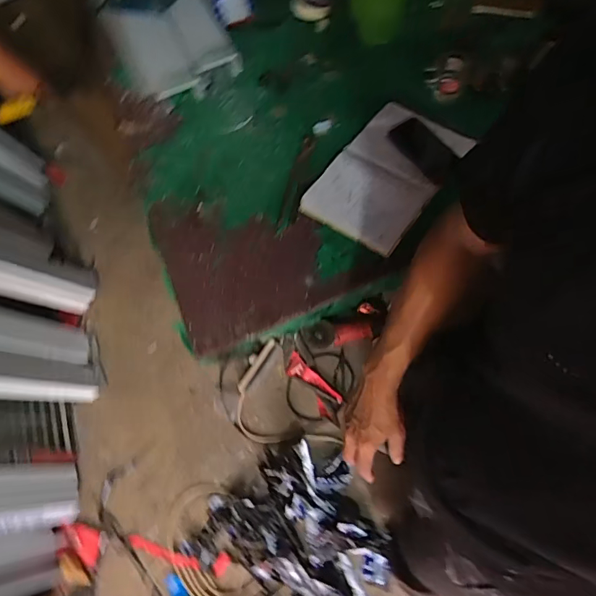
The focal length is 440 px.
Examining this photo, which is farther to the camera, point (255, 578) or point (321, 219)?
point (255, 578)

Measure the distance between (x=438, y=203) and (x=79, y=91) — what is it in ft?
3.630

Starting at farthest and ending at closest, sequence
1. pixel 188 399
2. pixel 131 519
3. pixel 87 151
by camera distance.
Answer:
pixel 87 151 > pixel 188 399 > pixel 131 519

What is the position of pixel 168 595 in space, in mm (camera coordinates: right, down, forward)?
(-361, 828, 1229)

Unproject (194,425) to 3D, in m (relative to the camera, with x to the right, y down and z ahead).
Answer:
(-0.334, 0.412, 1.420)

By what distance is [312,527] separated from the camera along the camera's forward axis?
1.217 meters

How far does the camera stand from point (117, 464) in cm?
135.8

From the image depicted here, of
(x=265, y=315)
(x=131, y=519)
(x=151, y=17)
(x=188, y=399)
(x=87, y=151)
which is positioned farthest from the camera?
(x=87, y=151)

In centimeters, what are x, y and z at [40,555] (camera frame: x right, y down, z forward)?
(-70.9, 70.9, 121.3)

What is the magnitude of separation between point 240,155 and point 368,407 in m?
0.668

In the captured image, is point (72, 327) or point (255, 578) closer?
point (255, 578)

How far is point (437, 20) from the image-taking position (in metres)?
1.082

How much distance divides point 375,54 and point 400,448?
96.2 cm

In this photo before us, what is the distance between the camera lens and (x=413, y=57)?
111.7cm

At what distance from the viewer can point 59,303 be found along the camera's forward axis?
1.547 meters

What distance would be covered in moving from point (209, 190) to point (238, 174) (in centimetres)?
7.6

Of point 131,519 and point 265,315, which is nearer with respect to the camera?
point 265,315

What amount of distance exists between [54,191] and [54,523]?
54.26 inches

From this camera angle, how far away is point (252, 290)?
2.746 ft

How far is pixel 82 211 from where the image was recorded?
201.9 centimetres

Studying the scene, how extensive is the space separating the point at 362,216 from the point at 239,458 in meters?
0.873

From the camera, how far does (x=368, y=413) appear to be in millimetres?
594

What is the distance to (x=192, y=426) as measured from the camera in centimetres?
141.9
